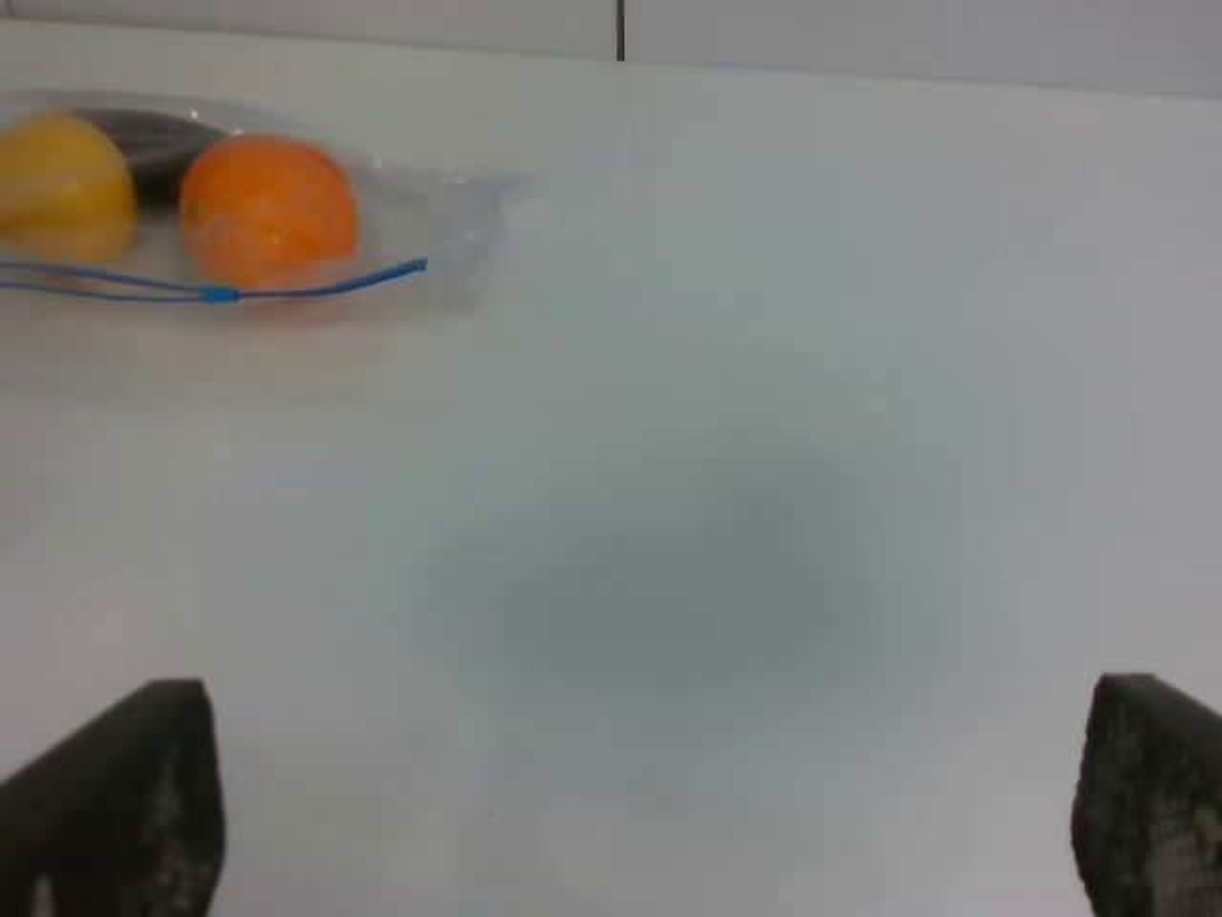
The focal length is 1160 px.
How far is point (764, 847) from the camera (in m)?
0.388
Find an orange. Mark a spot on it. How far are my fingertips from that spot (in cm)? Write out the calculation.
Where the fingertips would meet: at (639, 749), depth ≈ 12.0 cm
Orange: at (270, 211), depth ≈ 50.9 cm
Forward = object depth − fingertip depth = 50.9 − 12.0 = 38.9 cm
Right of the fingertips ≈ -15.2 cm
Down from the fingertips ≈ -13.8 cm
Distance = √(forward² + right² + down²) = √(38.9² + (-15.2)² + (-13.8)²) = 44.0 cm
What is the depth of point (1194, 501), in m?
0.486
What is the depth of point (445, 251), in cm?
58.0
